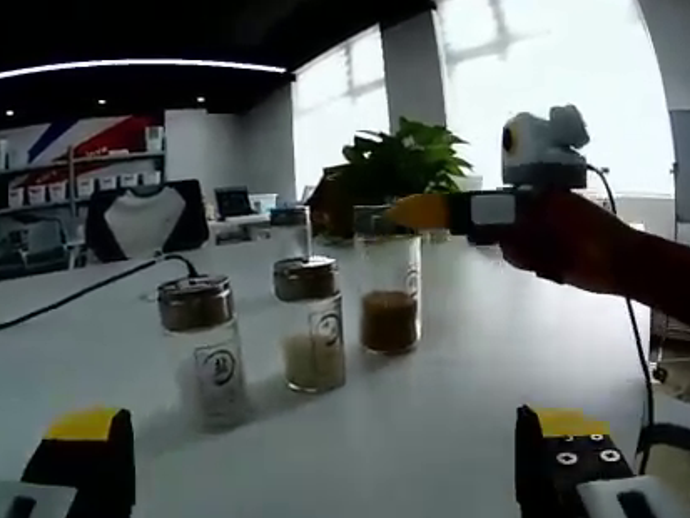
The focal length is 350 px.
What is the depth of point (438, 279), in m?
0.521
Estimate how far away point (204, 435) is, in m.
0.179
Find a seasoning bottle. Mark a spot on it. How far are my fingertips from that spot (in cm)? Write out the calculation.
Where the fingertips would meet: pixel (320, 394), depth ≈ 12.4 cm
Seasoning bottle: pixel (306, 281), depth ≈ 21.8 cm
Ahead = object depth - fingertip depth = 21.8 - 12.4 = 9.4 cm
Right of the fingertips ≈ -1.0 cm
Down from the fingertips ≈ -3.7 cm
Straight-line distance = √(ahead² + right² + down²) = √(9.4² + (-1.0)² + (-3.7)²) = 10.2 cm
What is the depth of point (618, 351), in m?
0.214
